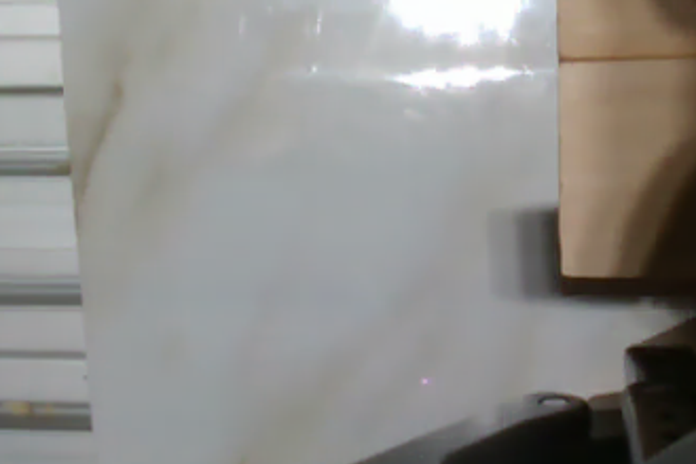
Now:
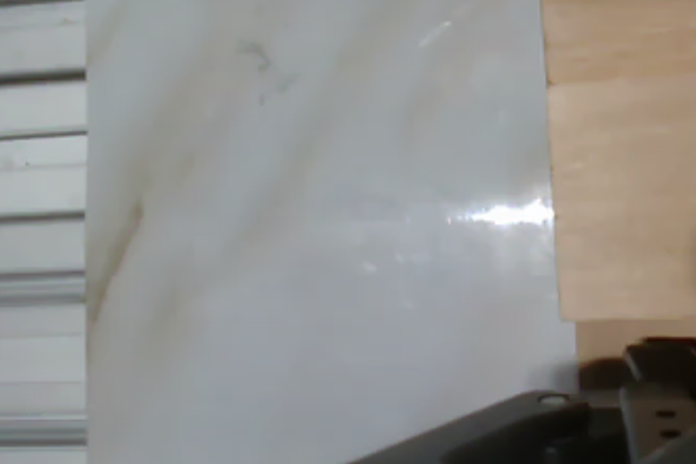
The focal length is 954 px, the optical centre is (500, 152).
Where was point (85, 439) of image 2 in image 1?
[81, 301]
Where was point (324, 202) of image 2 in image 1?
[307, 91]
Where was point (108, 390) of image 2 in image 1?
[101, 259]
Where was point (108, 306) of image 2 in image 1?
[95, 181]
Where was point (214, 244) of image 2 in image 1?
[198, 127]
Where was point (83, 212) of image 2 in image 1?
[61, 89]
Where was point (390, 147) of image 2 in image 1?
[372, 40]
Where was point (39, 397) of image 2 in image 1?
[32, 262]
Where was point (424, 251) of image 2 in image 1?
[406, 141]
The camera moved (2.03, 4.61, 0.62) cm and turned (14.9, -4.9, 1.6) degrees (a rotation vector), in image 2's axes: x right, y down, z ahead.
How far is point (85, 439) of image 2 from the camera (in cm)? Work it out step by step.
Same point in image 1: (81, 301)
Lens distortion: small
Without the rotation = (81, 301) rotated by (-14.9, 4.9, -1.6) degrees = (155, 574)
Shift in y = 574 - 439 = 135 px
Pixels from centre = 574 - 152 = 422 px
Depth = (focal length · move down - pixels from centre · move ahead) / shift = (954 · 4.61 - 422 · 0.62) / 135 = (4397.94 - 261.64) / 135 = 4136.3 / 135 = 30.6 cm
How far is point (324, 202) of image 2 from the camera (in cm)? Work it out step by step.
Same point in image 1: (307, 91)
Lens distortion: small
Without the rotation = (307, 91) rotated by (-14.9, 4.9, -1.6) degrees = (390, 345)
Shift in y = 345 - 202 = 143 px
Pixels from centre = 345 - 152 = 193 px
Depth = (focal length · move down - pixels from centre · move ahead) / shift = (954 · 4.61 - 193 · 0.62) / 143 = (4397.94 - 119.66) / 143 = 4278.28 / 143 = 29.9 cm
